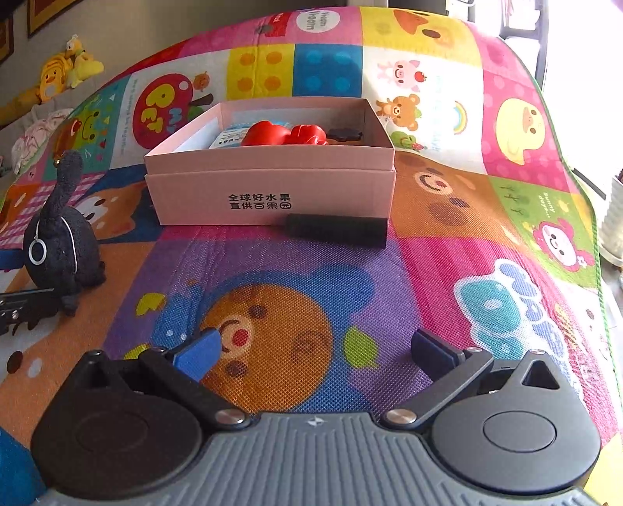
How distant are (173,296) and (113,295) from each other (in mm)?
55

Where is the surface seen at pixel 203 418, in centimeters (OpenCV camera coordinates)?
(-2.4, 3.4, 5.3)

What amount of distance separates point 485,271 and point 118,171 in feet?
1.569

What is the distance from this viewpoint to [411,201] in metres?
0.254

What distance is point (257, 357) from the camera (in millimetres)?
145

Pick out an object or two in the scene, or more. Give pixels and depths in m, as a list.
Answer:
- colourful cartoon play mat (447, 272): 0.187 m
- black cylinder (336, 230): 0.207 m
- box (272, 190): 0.205 m

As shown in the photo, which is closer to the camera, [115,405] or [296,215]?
[115,405]

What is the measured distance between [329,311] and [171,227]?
0.527ft

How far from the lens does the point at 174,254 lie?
205 millimetres

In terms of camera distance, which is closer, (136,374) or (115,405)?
(115,405)

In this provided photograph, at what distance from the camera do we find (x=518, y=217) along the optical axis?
323mm

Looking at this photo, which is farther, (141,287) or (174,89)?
(174,89)

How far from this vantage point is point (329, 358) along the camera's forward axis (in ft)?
0.473

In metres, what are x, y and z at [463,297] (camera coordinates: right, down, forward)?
(0.096, 0.023, 0.169)

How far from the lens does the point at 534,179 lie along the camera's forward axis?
366mm

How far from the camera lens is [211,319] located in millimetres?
163

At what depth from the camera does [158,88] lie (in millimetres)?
353

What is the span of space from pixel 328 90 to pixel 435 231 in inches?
10.67
